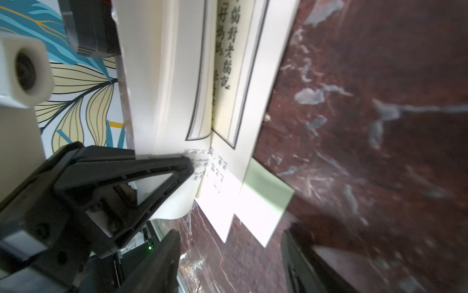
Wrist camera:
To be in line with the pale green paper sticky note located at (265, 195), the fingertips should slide 2 centimetres right.
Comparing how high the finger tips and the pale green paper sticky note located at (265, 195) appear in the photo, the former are lower.
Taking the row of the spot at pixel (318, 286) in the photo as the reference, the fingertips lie above it.
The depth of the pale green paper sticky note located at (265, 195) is 10 centimetres.
